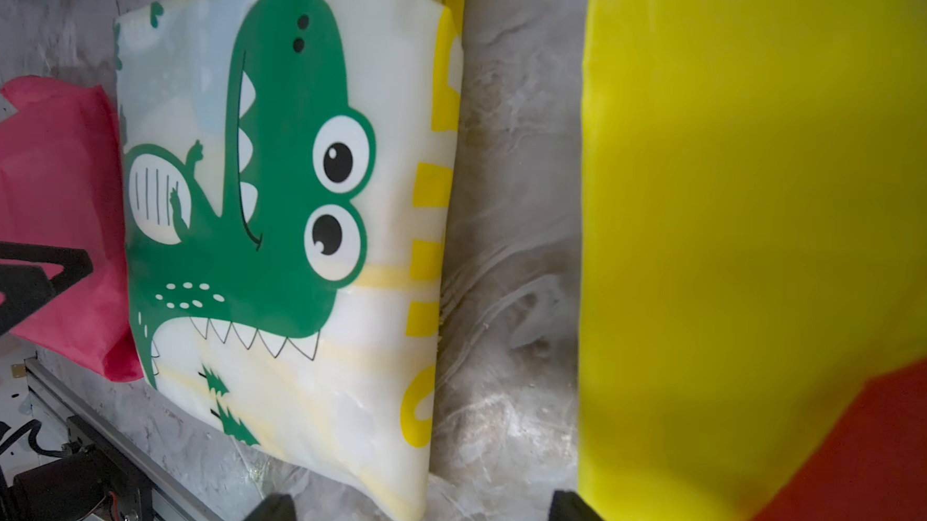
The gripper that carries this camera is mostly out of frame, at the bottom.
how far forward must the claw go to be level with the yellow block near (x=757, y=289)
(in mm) about 21 mm
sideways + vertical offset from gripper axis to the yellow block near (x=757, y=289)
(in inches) right by 3.4 in; up by 2.0 in
